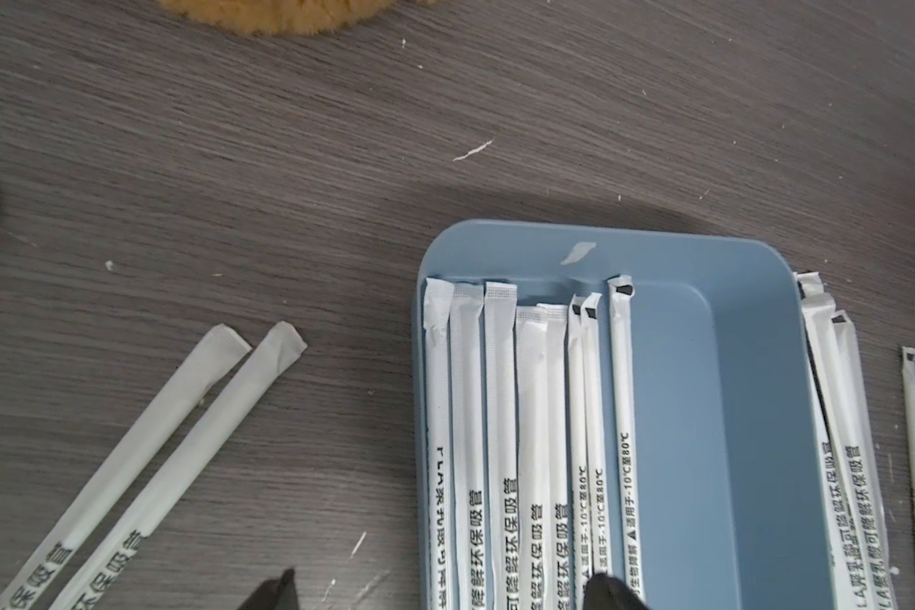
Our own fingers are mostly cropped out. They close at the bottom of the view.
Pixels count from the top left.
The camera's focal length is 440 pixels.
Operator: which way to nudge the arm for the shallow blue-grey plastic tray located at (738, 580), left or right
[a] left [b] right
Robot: [b]
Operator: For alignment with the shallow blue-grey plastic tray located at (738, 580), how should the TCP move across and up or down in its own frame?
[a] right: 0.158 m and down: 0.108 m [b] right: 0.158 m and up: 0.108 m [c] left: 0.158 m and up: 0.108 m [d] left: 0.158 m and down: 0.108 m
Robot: [a]
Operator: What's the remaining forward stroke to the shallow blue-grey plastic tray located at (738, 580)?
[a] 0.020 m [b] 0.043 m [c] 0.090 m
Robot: [c]
